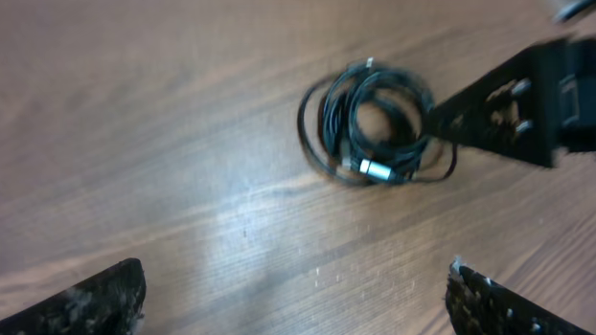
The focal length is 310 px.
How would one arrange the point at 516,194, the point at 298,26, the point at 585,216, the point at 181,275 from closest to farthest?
the point at 181,275 → the point at 298,26 → the point at 516,194 → the point at 585,216

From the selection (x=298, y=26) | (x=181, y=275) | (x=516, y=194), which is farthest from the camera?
(x=516, y=194)

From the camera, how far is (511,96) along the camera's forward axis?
0.181 metres

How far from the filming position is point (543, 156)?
0.542 ft

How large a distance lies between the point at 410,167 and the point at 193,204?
0.203m

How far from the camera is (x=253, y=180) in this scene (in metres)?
0.274

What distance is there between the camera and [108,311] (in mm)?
78

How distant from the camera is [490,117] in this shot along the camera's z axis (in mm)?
192

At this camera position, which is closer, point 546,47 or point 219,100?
point 546,47

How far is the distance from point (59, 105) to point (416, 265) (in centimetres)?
33.9

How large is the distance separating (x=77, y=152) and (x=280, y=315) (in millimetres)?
204

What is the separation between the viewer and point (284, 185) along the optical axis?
280 millimetres

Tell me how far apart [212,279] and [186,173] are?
0.088 m

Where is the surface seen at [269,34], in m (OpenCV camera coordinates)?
(-0.029, -0.135, 0.316)

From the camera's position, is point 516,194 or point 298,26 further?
point 516,194

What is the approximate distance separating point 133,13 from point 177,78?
0.238 feet

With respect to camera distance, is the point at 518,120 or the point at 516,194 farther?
the point at 516,194

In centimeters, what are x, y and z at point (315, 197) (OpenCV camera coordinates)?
(1.6, 2.8, 28.7)

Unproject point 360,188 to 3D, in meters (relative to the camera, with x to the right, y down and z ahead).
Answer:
(0.061, 0.020, 0.303)

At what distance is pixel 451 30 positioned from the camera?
39.9 cm

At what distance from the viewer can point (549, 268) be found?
35.0 cm

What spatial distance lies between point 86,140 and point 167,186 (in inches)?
2.77

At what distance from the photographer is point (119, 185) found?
0.241 meters
